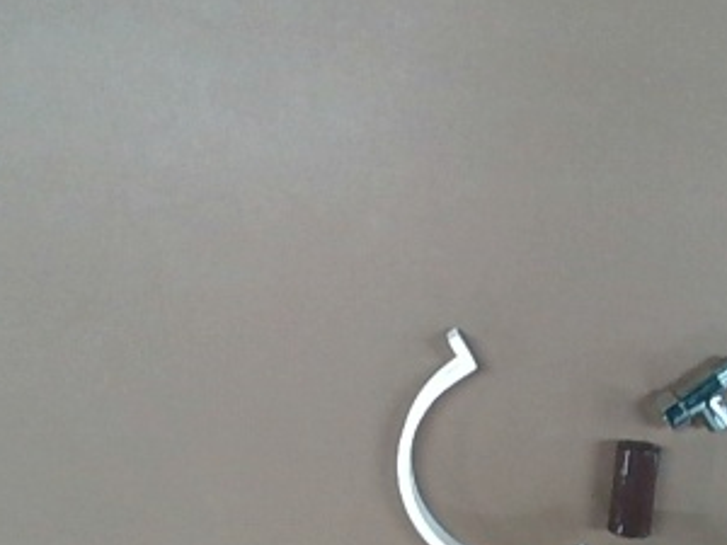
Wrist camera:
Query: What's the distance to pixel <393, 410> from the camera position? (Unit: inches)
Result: Maybe 25.0 inches.
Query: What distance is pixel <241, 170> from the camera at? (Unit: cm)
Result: That's 63.9 centimeters.
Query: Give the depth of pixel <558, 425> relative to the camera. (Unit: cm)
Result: Somewhere near 62.3 centimeters.
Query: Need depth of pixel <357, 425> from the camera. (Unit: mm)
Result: The depth is 639 millimeters.
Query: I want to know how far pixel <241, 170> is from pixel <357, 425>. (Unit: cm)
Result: Estimated: 18.7 centimeters.
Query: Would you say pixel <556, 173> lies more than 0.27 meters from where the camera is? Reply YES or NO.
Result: YES
